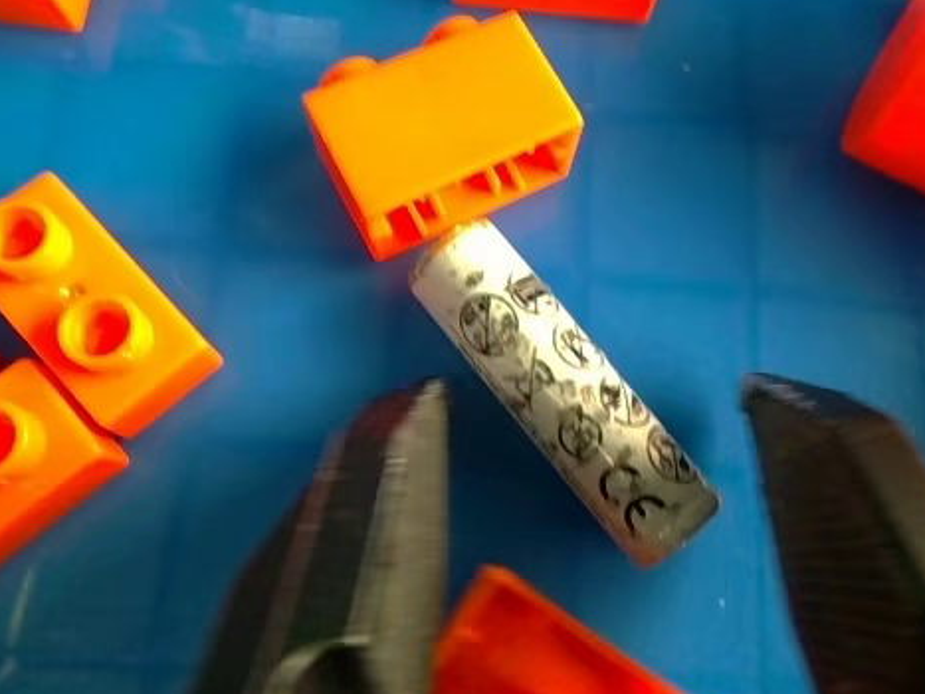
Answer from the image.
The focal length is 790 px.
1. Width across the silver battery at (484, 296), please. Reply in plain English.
The physical width of the silver battery at (484, 296) comes out to 0.6 inches.
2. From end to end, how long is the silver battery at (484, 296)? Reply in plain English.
The longest measurement of the silver battery at (484, 296) is around 2.0 inches.
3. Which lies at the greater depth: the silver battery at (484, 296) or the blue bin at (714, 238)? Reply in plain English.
Depth comparison of the silver battery at (484, 296) and the blue bin at (714, 238): the farther is the blue bin.
